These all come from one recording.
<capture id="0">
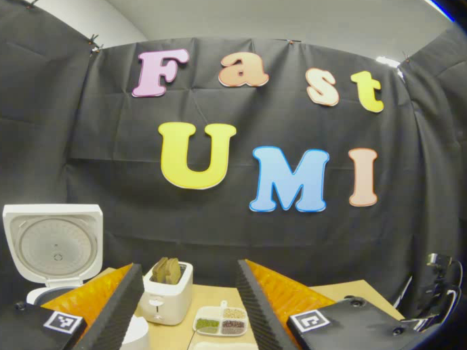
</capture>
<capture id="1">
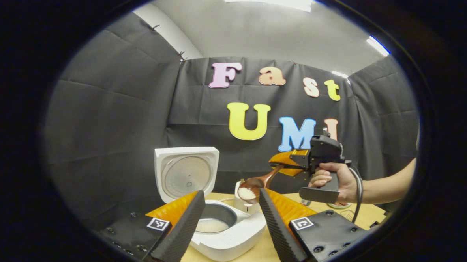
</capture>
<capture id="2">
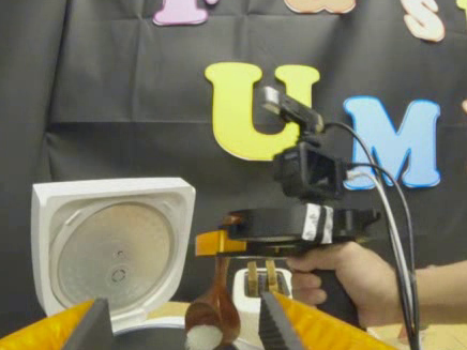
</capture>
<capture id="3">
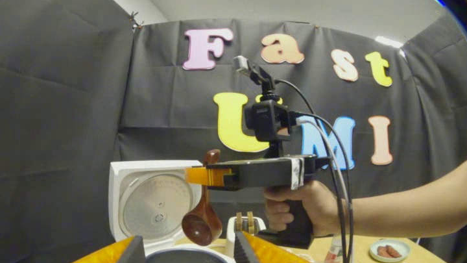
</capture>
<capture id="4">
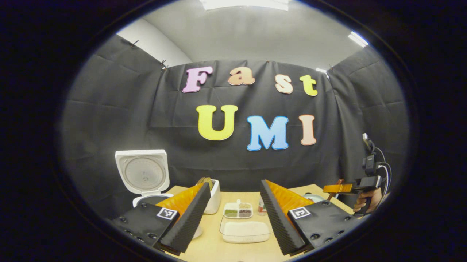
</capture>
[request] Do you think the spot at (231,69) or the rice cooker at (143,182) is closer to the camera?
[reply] the rice cooker at (143,182)
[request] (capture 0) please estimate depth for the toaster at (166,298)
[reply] about 50.5 centimetres
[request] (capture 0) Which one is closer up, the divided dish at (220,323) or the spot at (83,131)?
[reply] the divided dish at (220,323)
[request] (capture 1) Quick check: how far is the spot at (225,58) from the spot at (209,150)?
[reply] about 115.1 centimetres
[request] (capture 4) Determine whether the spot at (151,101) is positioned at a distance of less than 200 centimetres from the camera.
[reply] yes
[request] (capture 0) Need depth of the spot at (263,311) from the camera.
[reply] about 8.7 centimetres
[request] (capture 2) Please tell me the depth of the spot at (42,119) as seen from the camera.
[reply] about 96.7 centimetres
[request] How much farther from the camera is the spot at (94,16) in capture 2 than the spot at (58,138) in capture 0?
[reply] 19.6 centimetres
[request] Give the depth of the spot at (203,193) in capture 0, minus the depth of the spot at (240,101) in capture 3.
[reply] -14.2 centimetres
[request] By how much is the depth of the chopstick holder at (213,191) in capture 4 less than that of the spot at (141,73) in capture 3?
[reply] 53.3 centimetres
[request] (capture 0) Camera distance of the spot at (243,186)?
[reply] about 95.8 centimetres
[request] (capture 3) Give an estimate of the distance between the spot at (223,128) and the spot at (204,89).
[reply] about 26.3 centimetres
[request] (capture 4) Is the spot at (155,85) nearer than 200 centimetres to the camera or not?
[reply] yes
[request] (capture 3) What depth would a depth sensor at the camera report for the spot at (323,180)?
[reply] about 100.8 centimetres
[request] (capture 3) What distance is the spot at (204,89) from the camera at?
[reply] about 110.3 centimetres
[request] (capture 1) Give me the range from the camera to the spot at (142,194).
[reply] about 62.1 centimetres
